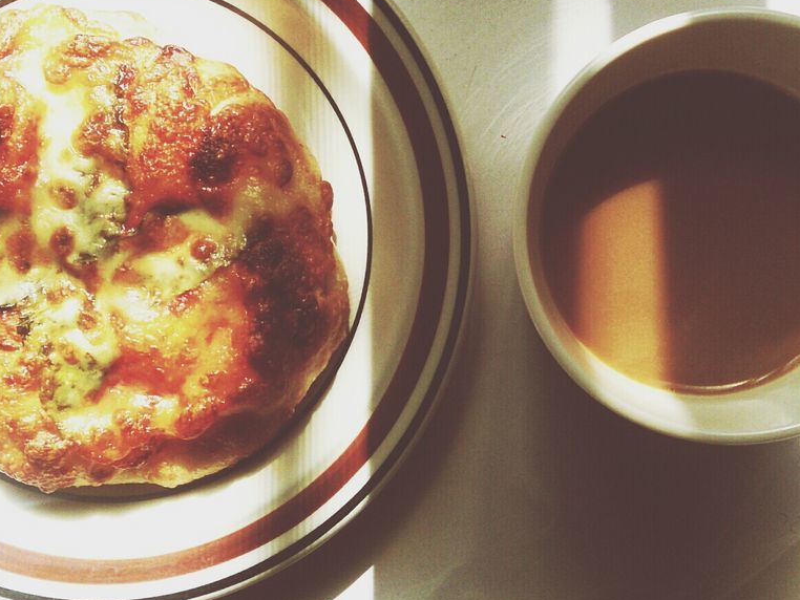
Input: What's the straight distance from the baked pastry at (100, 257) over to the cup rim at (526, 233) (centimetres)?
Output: They're about 9.1 cm apart.
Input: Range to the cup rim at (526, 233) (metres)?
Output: The cup rim at (526, 233) sits about 0.208 m away.
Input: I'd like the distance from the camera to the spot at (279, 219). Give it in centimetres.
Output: It's 23.0 cm away.
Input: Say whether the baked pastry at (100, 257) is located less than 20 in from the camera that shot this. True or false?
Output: true
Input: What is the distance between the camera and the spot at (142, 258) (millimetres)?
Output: Approximately 229 mm.
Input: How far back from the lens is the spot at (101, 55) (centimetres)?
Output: Roughly 23.3 cm.
